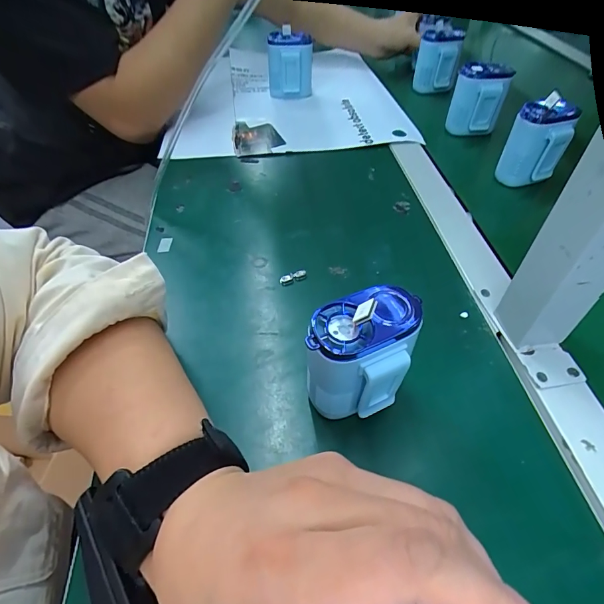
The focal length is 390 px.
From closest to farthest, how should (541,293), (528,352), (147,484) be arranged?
(147,484), (541,293), (528,352)

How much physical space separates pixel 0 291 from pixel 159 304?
86mm

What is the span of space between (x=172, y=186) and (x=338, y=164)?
20.7 cm

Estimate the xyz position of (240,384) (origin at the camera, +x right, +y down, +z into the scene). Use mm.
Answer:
(-45, 61, 288)

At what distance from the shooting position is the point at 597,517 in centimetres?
22.6

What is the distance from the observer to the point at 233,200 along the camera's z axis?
17.31 inches

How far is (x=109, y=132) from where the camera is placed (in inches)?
21.96

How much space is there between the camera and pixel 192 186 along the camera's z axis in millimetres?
470

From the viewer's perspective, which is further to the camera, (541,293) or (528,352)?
(528,352)

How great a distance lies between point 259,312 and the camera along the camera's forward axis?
0.328 metres

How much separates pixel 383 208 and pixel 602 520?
0.315 meters

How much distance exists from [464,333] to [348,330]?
14.5 cm

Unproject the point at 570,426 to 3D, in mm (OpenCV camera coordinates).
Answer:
(178, 83, 259)

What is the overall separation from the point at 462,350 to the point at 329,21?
68.3 cm

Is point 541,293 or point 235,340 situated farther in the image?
point 235,340

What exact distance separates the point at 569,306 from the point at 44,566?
35.5cm

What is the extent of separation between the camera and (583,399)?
271mm

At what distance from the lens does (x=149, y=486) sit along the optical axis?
163 mm

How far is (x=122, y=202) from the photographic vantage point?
634 millimetres

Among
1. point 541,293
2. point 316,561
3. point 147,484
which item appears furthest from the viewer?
point 541,293

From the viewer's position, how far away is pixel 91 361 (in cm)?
21.5

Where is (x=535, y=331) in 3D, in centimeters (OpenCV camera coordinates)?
(17.1, 2.2, 28.6)

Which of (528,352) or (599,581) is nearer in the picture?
(599,581)
